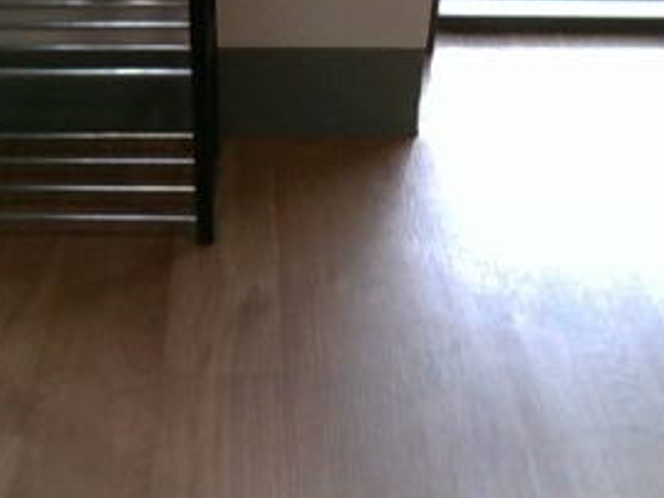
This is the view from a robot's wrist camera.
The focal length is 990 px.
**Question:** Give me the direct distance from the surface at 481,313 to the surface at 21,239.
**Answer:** 46.4 centimeters

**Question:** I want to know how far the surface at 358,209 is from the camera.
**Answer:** 106.3 centimeters

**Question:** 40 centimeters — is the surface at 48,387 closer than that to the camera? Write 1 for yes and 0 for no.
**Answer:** 0

